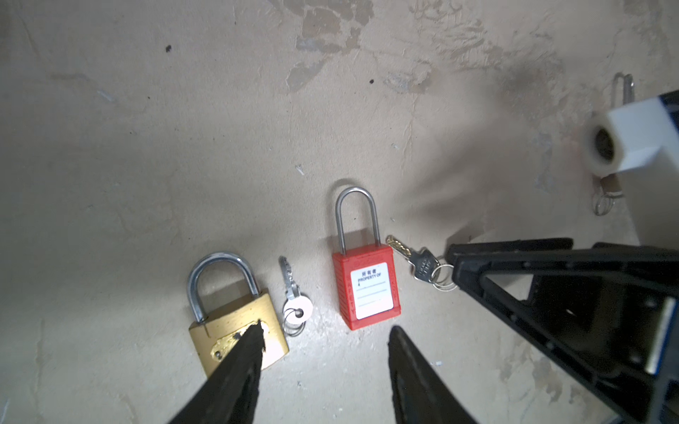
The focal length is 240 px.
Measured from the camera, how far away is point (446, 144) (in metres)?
0.20

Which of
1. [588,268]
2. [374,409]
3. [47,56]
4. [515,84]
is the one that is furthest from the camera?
[515,84]

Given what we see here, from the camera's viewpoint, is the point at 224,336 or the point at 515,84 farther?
the point at 515,84

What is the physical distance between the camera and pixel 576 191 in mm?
241

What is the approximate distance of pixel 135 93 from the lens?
0.14 metres

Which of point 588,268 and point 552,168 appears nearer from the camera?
point 588,268

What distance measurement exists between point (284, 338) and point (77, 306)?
0.12 metres

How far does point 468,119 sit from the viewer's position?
0.20 m

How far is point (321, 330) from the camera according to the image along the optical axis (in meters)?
0.17

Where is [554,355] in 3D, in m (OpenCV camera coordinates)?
(0.103, 0.064, 0.107)

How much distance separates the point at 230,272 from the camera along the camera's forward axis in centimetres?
15.4

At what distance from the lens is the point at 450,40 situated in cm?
20.1

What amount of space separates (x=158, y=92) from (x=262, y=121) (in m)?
0.06

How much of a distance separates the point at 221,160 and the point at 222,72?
0.177 feet

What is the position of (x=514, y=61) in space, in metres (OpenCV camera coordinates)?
(0.175, -0.125, 0.220)

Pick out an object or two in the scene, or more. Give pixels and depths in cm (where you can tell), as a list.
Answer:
- small silver key (294, 294): 16.4 cm
- brass padlock (236, 331)
- red padlock (366, 290): 15.8 cm

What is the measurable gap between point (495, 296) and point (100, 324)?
0.22 metres

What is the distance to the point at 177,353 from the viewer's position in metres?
0.15
